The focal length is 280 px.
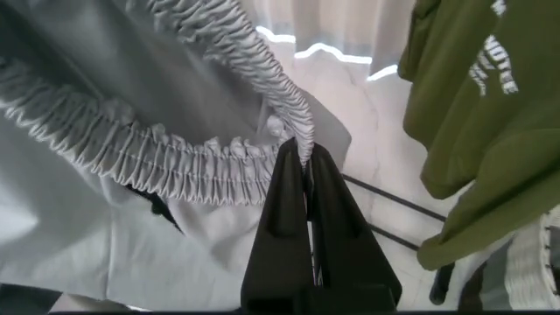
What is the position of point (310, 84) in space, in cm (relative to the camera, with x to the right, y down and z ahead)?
(15.7, -36.2, 145.0)

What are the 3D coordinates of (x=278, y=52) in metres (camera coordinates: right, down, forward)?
(-0.004, -0.571, 1.580)

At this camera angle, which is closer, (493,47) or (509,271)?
(493,47)

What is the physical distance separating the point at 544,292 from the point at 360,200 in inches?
24.49

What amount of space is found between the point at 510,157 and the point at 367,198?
0.798 meters

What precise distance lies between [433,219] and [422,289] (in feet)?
0.828

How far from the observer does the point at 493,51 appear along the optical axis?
386 millimetres

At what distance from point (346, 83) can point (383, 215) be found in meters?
0.683

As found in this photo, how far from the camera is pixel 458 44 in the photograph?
46.6 centimetres

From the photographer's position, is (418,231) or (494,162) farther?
(418,231)

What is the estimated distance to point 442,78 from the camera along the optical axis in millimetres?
530

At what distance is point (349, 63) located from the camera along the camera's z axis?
1473 millimetres

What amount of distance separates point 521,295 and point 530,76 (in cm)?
50.2

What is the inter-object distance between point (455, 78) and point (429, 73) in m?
0.084

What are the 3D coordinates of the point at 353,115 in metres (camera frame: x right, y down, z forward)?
(0.347, -0.183, 1.321)

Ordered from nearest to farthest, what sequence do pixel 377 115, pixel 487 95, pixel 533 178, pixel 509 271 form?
pixel 533 178
pixel 487 95
pixel 509 271
pixel 377 115

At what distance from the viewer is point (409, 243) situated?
3.317 ft

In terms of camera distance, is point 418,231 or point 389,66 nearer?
point 418,231

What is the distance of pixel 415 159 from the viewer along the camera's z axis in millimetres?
1170

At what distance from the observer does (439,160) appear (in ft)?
1.874

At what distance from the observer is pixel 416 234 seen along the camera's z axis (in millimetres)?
1024

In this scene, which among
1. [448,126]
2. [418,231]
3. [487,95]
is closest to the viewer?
[487,95]

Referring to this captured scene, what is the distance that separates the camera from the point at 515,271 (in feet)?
2.008
